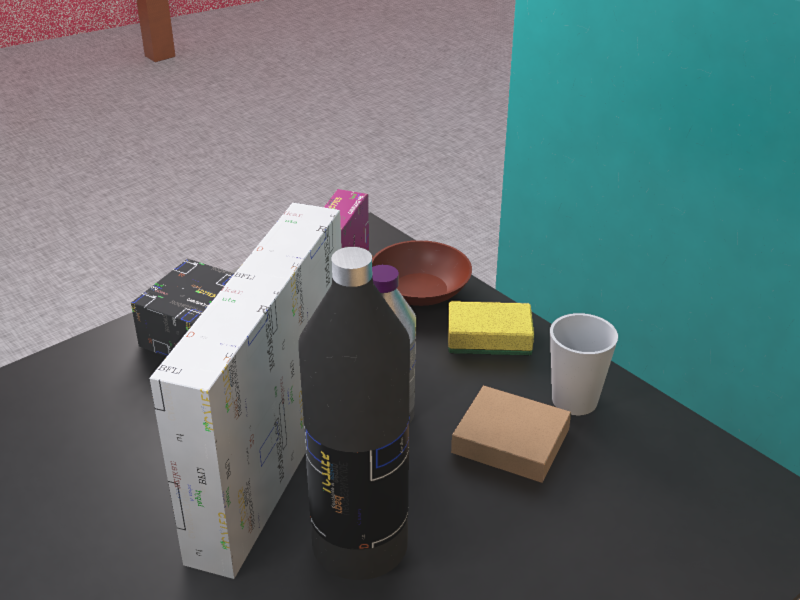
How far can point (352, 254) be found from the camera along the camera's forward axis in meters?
0.76

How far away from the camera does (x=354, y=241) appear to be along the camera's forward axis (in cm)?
109.4

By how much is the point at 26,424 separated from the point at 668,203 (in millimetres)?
852

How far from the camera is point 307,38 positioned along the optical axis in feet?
13.57

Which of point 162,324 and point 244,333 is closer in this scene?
point 244,333

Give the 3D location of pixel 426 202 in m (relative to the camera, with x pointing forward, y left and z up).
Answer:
(3.043, -0.080, 0.293)

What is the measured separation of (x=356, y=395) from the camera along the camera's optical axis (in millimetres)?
771

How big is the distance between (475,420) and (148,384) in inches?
14.35

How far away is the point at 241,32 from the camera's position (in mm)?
4189

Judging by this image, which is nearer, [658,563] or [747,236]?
[658,563]

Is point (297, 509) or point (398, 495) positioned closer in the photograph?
point (398, 495)

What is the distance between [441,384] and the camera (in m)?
1.11

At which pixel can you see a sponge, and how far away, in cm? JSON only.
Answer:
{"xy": [490, 328], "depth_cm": 114.7}

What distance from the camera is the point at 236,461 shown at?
0.85 metres

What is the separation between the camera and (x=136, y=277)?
270.9 cm

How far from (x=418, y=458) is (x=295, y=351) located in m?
0.18

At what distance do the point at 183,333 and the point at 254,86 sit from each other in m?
2.77

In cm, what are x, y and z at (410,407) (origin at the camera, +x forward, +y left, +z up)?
(105.0, -1.1, -11.2)
